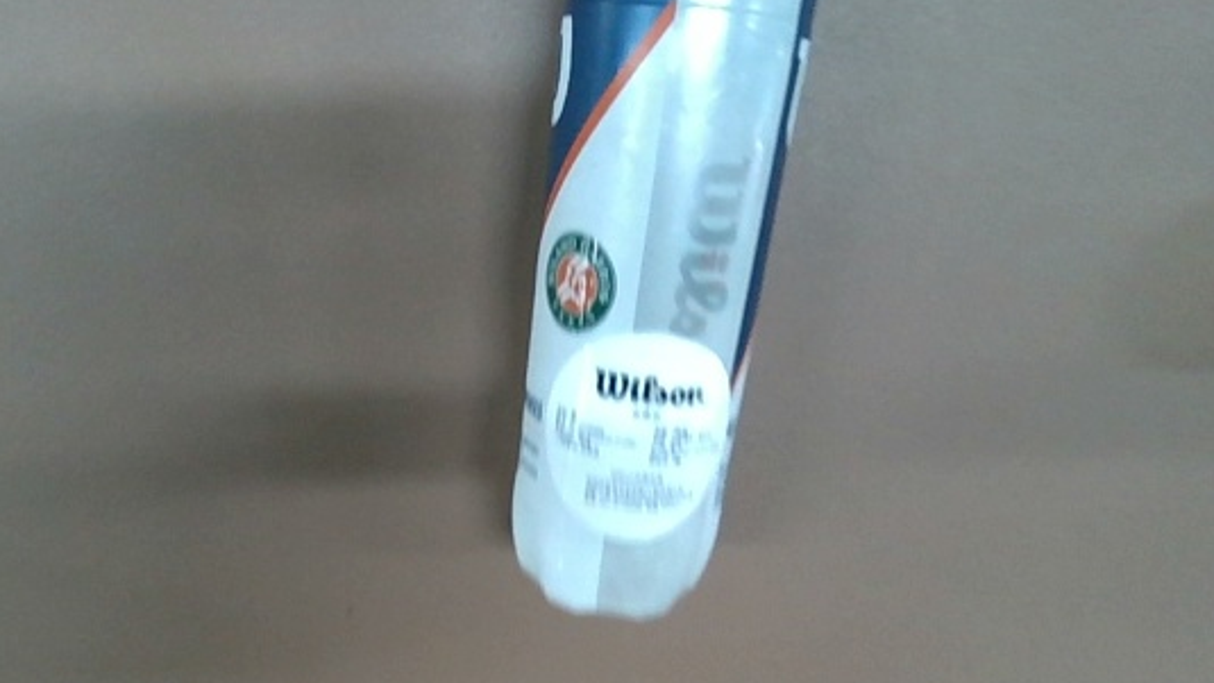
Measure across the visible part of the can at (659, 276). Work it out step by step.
Actual size ≈ 6.9 cm
Opposite edges: (538, 264), (760, 286)
Size in the image = sqrt((760 - 538)^2 + (286 - 264)^2) = 223 px
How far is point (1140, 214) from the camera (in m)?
0.315
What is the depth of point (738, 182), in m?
0.251
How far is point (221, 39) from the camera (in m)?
0.296
